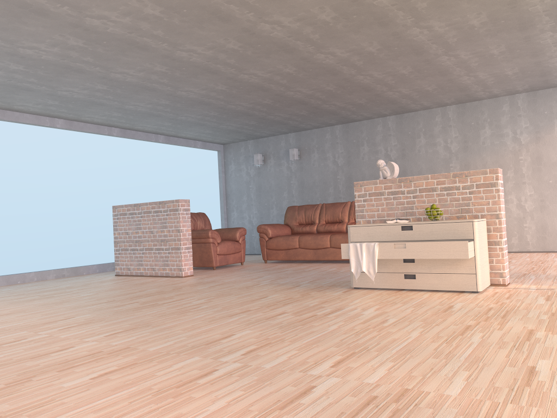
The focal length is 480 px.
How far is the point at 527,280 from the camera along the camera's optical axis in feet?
15.0

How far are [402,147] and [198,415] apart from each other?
7.46m

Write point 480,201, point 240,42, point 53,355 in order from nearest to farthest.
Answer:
point 53,355, point 480,201, point 240,42

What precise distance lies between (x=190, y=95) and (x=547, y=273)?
4840 mm

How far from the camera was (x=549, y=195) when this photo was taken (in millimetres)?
7284

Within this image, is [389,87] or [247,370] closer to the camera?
[247,370]

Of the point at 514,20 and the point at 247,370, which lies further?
the point at 514,20

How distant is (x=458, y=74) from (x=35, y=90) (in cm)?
537

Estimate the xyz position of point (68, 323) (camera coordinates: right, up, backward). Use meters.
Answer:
(-1.59, -0.86, -3.64)

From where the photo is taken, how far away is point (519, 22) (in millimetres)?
4638

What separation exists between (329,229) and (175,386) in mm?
6123

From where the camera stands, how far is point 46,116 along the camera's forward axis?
7.35 metres

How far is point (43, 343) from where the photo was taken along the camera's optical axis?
3.03m

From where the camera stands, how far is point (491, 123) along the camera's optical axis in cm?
772

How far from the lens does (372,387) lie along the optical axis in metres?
1.93

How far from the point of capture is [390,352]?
2409mm

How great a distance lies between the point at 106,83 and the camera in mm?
5838

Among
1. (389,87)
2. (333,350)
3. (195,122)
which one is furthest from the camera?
(195,122)

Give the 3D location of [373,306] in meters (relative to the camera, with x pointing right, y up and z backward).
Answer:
(0.72, -0.74, -3.66)

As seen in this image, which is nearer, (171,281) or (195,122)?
(171,281)

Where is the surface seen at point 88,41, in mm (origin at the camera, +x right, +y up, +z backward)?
(-1785, 1576, -4529)

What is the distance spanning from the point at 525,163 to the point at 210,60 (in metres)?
5.16

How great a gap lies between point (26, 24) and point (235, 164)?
21.8ft
